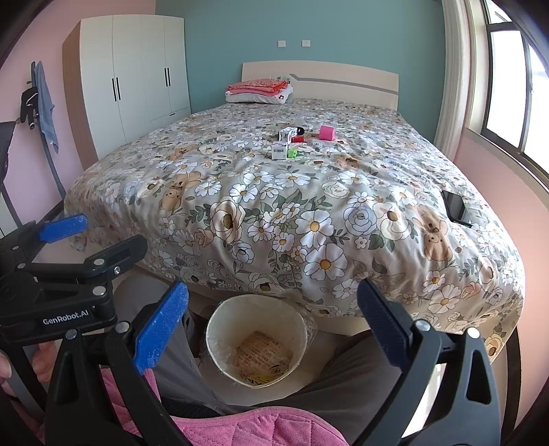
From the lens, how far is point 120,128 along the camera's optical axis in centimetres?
161.1

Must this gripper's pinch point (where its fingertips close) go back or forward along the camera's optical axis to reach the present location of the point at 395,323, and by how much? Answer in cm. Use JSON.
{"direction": "back", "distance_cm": 5.7}

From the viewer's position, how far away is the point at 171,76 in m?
1.977

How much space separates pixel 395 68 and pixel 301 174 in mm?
2184

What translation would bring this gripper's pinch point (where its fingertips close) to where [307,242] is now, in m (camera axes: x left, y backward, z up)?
(-0.062, -0.244, 0.006)

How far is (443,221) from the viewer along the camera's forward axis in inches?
13.93

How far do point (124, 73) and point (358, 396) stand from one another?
2.705 meters

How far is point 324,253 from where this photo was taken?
37.1 centimetres

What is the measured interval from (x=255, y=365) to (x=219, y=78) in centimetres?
290.5

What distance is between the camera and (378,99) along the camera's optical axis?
5.644ft

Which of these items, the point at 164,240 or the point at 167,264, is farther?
the point at 167,264

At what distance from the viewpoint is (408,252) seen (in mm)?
318

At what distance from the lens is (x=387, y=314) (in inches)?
3.08

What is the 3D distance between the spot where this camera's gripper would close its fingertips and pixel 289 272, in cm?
27.7

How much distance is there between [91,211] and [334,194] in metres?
0.787

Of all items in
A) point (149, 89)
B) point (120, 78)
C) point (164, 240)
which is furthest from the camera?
point (149, 89)

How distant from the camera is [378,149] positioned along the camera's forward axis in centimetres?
71.3

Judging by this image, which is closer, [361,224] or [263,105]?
[361,224]

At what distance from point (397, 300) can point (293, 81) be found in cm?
233.1

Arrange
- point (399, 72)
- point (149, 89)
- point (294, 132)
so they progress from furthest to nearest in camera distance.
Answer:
point (149, 89)
point (399, 72)
point (294, 132)

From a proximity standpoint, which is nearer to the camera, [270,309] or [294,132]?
[270,309]

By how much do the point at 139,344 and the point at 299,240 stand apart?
1.089 ft

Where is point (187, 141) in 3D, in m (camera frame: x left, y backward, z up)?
(0.384, -0.847, 0.380)

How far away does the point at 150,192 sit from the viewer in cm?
49.1

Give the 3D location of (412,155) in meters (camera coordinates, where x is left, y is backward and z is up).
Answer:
(-0.574, -0.689, 0.286)

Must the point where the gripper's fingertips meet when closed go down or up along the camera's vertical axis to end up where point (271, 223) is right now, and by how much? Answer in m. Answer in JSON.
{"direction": "up", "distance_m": 0.039}

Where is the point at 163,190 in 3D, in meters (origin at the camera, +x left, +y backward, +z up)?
(0.275, -0.481, 0.088)
